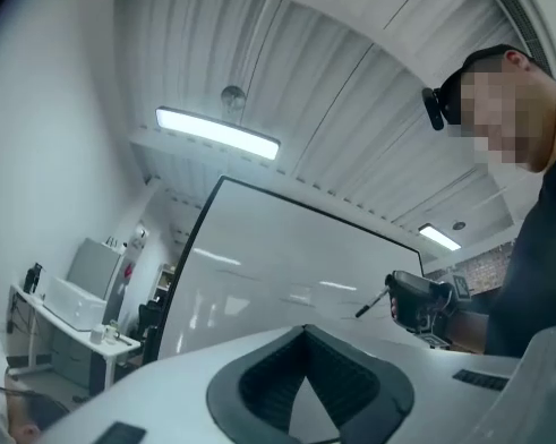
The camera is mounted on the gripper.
**Question:** Am I right that the spot at (222, 215) is closer to the camera than the spot at (314, 319), or not? Reply YES or NO.
**Answer:** NO

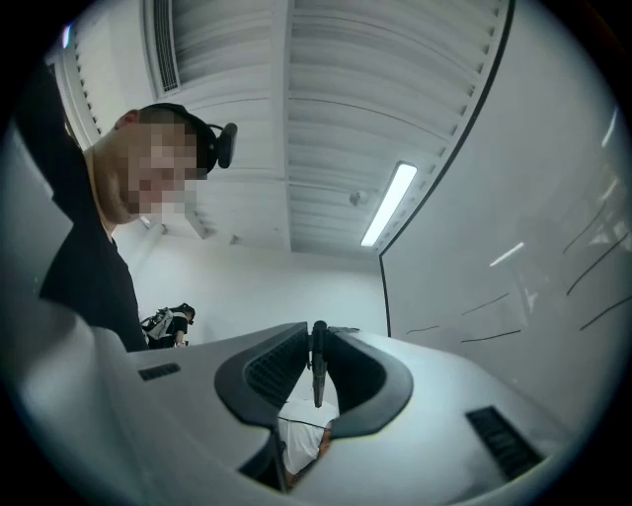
**Question:** Am I right that the spot at (180, 255) is closer to the camera than the spot at (330, 149), or not? Reply YES or NO.
**Answer:** NO

